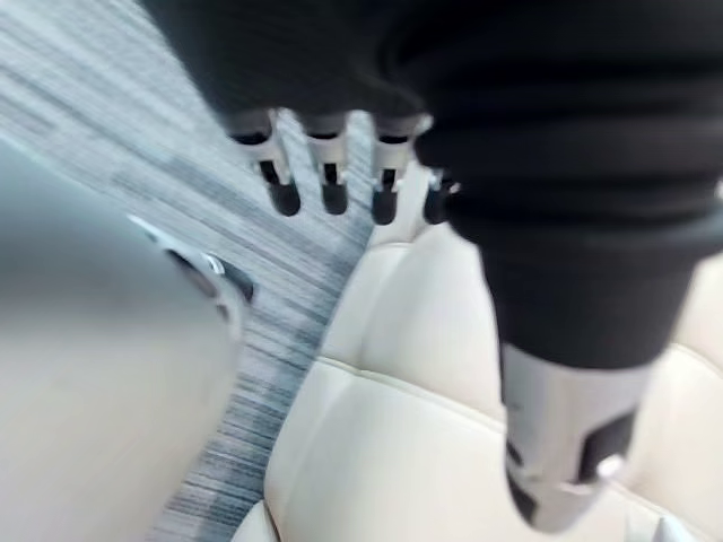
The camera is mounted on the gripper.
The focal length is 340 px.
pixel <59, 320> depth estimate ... 0.14 m.
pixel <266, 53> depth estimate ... 0.07 m.
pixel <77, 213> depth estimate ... 0.16 m.
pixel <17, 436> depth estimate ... 0.12 m.
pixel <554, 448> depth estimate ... 0.07 m.
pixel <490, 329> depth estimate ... 0.30 m.
